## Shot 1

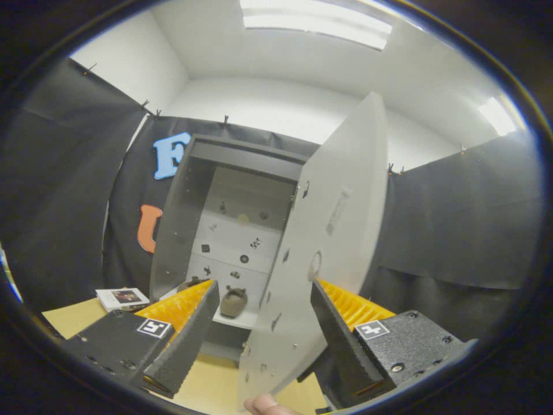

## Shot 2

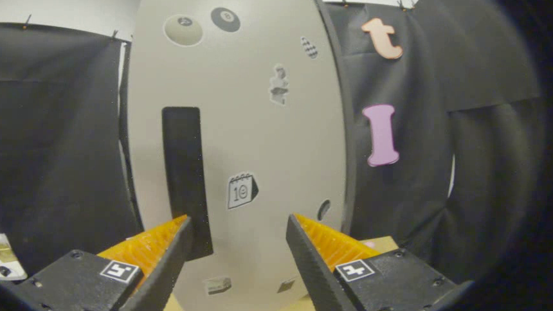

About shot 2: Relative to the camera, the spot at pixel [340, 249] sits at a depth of 0.107 m.
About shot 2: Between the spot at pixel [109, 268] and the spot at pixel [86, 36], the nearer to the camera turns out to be the spot at pixel [109, 268].
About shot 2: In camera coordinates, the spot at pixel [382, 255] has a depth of 0.087 m.
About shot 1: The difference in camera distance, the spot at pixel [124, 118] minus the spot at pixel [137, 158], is -0.223 m.
